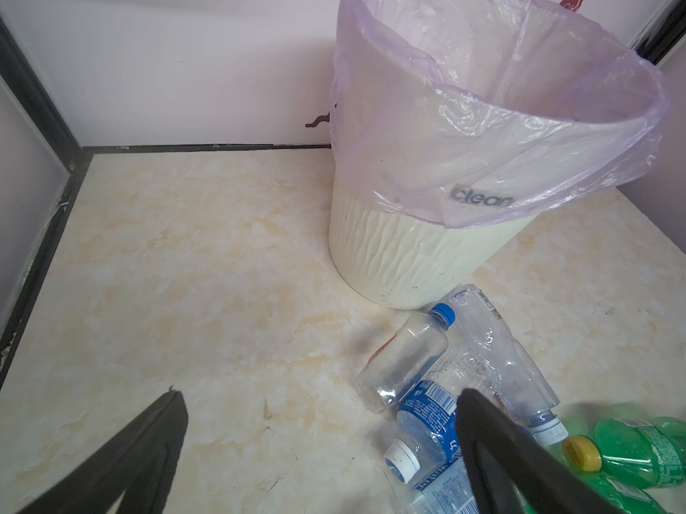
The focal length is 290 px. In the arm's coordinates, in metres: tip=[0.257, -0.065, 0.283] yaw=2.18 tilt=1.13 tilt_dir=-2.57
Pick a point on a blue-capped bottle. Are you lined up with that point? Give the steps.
Blue-capped bottle: at (394, 370)
Where the gripper would land if lowered straight down: (296, 462)
Error right in the image: about 0.106 m
Error up in the image: about 0.077 m
Image right, in the arm's axes = (cos(yaw), sin(yaw)) = (cos(2.18), sin(2.18)) = (-0.572, 0.820)
Image up, in the arm's axes = (-sin(yaw), cos(yaw)) = (-0.820, -0.572)
Move = error right * image right + error up * image up = 0.106 * (-0.572, 0.820) + 0.077 * (-0.820, -0.572) = (-0.124, 0.043) m
New position = tip + move = (0.257, -0.065) + (-0.124, 0.043) = (0.133, -0.022) m
Distance to move = sqrt((-0.124)^2 + 0.043^2) = 0.131 m
Lined up (within 0.02 m)? 0.131 >= 0.02, so no
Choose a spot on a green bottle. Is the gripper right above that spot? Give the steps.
Green bottle: at (660, 452)
Where the gripper would land if lowered straight down: (296, 462)
Error right in the image: about 0.377 m
Error up in the image: about 0.004 m
Image right, in the arm's axes = (cos(yaw), sin(yaw)) = (cos(2.18), sin(2.18)) = (-0.572, 0.820)
Image up, in the arm's axes = (-sin(yaw), cos(yaw)) = (-0.820, -0.572)
Move = error right * image right + error up * image up = 0.377 * (-0.572, 0.820) + 0.004 * (-0.820, -0.572) = (-0.219, 0.307) m
New position = tip + move = (0.257, -0.065) + (-0.219, 0.307) = (0.038, 0.242) m
Distance to move = sqrt((-0.219)^2 + 0.307^2) = 0.377 m
Lined up (within 0.02 m)? 0.377 >= 0.02, so no
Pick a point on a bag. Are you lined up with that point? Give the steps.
Bag: at (497, 111)
Where the gripper would land if lowered straight down: (296, 462)
Error right in the image: about 0.109 m
Error up in the image: about 0.149 m
Image right, in the arm's axes = (cos(yaw), sin(yaw)) = (cos(2.18), sin(2.18)) = (-0.572, 0.820)
Image up, in the arm's axes = (-sin(yaw), cos(yaw)) = (-0.820, -0.572)
Move = error right * image right + error up * image up = 0.109 * (-0.572, 0.820) + 0.149 * (-0.820, -0.572) = (-0.185, 0.004) m
New position = tip + move = (0.257, -0.065) + (-0.185, 0.004) = (0.072, -0.061) m
Distance to move = sqrt((-0.185)^2 + 0.004^2) = 0.185 m
Lined up (within 0.02 m)? 0.185 >= 0.02, so no
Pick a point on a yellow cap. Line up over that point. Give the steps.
Yellow cap: at (580, 450)
Where the gripper would land if lowered straight down: (296, 462)
Error right in the image: about 0.306 m
Error up in the image: about 0.006 m
Image right, in the arm's axes = (cos(yaw), sin(yaw)) = (cos(2.18), sin(2.18)) = (-0.572, 0.820)
Image up, in the arm's axes = (-sin(yaw), cos(yaw)) = (-0.820, -0.572)
Move = error right * image right + error up * image up = 0.306 * (-0.572, 0.820) + 0.006 * (-0.820, -0.572) = (-0.180, 0.247) m
New position = tip + move = (0.257, -0.065) + (-0.180, 0.247) = (0.077, 0.182) m
Distance to move = sqrt((-0.180)^2 + 0.247^2) = 0.306 m
Already lined up (within 0.02 m)? 0.306 >= 0.02, so no
